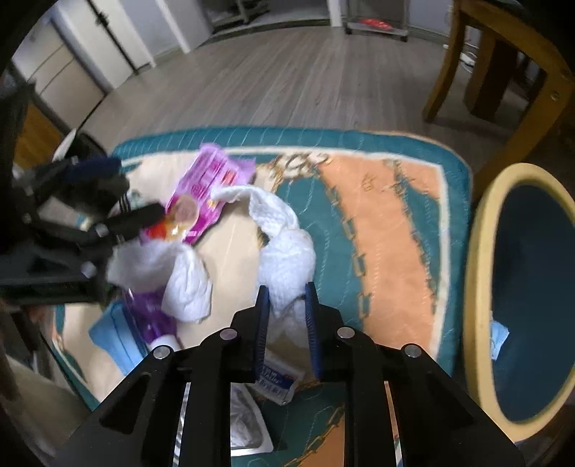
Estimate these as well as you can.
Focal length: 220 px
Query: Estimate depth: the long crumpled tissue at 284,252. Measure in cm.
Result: 13.3
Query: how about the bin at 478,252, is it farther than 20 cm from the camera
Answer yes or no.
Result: no
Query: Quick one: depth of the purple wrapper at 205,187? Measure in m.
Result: 0.180
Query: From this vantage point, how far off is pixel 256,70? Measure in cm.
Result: 71.0
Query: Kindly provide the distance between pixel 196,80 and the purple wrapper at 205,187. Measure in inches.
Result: 40.4
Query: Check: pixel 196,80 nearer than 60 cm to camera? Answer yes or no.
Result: no
